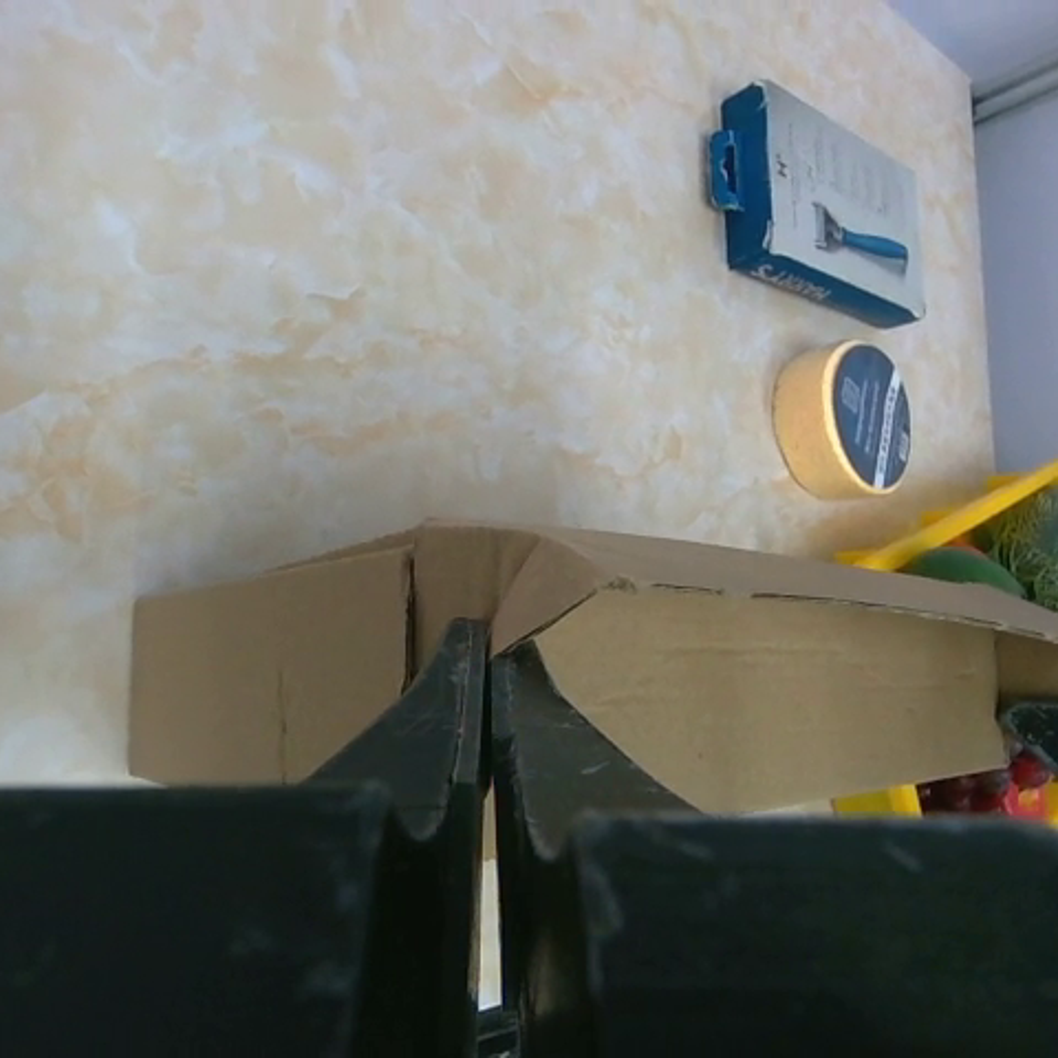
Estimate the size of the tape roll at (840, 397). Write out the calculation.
Actual span ≈ 9.8 cm
Opposite edges: (841, 342), (841, 497)
Span in pixels = 497 - 342 = 155 px
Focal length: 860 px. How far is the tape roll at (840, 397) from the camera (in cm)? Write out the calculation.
Distance from the camera = focal length · actual span / span in pixels = 860 · 9.8 / 155 = 54.4 cm
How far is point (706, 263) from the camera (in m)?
0.528
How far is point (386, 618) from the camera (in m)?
0.167
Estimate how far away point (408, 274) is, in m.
0.393
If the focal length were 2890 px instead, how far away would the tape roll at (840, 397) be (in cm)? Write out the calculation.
Distance from the camera = focal length · actual span / span in pixels = 2890 · 9.8 / 155 = 182.7 cm
